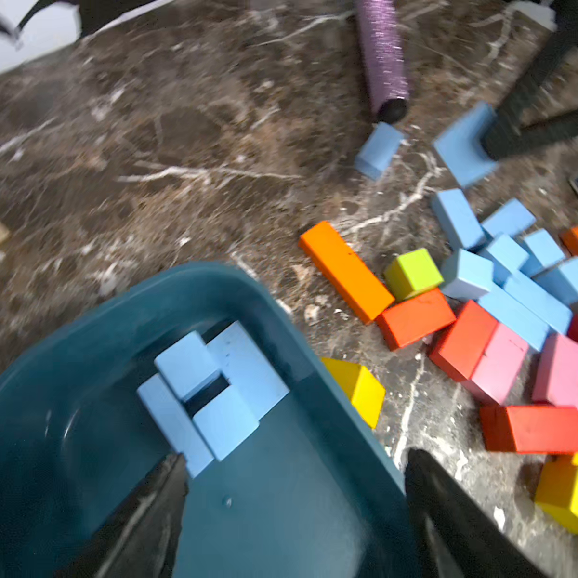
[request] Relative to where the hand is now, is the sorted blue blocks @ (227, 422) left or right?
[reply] left
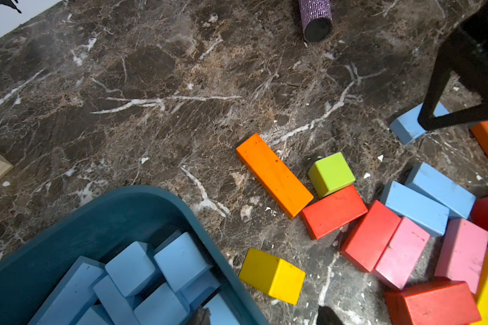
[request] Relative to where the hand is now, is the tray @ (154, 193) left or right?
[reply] left
